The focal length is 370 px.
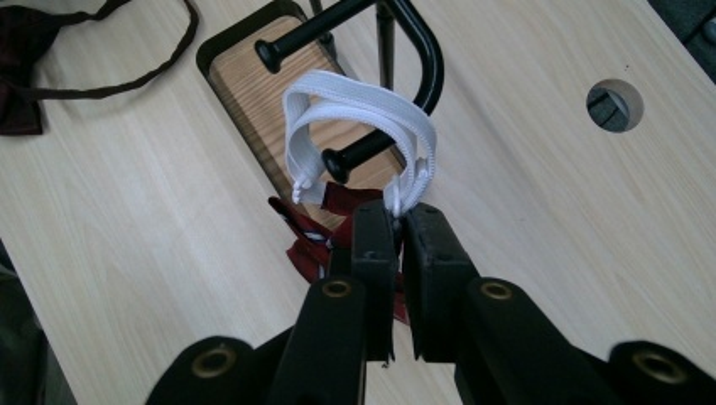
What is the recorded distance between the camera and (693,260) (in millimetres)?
304

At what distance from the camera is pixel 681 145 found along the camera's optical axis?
1.036ft

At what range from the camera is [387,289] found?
78 mm

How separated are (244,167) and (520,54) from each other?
0.27m

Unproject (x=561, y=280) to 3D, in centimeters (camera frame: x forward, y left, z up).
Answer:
(30.3, -17.0, -6.4)

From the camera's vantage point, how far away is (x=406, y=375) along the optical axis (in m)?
0.30

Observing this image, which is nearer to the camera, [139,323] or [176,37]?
[139,323]

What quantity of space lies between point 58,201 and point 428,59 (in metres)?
0.34

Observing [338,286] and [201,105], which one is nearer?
[338,286]

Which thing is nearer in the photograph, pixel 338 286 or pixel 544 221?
pixel 338 286

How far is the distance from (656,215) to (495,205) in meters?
0.14

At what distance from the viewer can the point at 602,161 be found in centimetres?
31.5

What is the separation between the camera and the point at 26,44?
0.32 m

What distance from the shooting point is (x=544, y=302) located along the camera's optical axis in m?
0.30

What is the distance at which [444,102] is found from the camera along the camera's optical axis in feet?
1.06

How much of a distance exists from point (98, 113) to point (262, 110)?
150mm

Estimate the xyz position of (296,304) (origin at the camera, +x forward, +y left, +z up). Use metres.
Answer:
(0.303, 0.050, -0.083)
